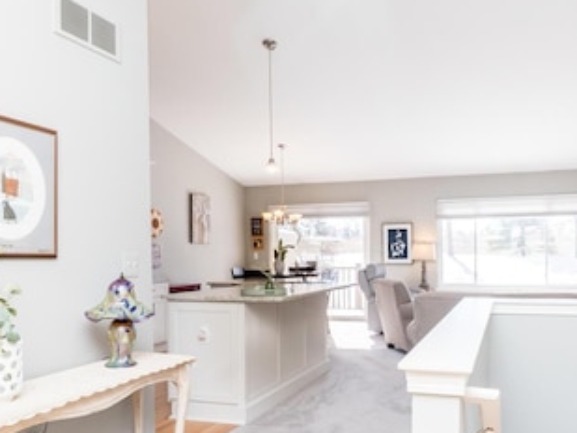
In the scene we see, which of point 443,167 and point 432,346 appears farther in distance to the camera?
point 443,167

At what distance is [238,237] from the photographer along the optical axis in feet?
30.5

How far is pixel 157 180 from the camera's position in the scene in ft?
24.2

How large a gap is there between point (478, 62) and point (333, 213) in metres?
4.35

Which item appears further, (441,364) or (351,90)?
(351,90)

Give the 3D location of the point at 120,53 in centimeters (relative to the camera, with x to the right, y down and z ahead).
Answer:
(-82, -82, 280)

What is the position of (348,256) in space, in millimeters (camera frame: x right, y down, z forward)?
(1125, 737, 8919)

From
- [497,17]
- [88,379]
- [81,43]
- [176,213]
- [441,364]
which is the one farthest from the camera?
[176,213]

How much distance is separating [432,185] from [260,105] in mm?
3402

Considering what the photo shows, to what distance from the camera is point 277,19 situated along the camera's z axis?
481 cm

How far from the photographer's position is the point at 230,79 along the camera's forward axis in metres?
5.88

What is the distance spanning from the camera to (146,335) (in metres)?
2.91

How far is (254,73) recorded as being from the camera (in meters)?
5.70

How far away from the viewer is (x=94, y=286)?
2574mm

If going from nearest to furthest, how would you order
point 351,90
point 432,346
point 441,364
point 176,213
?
point 441,364
point 432,346
point 351,90
point 176,213

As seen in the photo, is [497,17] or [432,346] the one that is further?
[497,17]

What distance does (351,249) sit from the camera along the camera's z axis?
890 centimetres

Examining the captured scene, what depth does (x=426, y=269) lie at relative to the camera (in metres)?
8.12

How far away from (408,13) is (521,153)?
3502 millimetres

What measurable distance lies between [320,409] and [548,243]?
5.56 m

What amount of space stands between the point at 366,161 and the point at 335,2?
140 inches

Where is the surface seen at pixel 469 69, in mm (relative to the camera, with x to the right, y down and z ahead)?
(1900, -1509, 5090)

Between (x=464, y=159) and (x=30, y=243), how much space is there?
6.40m
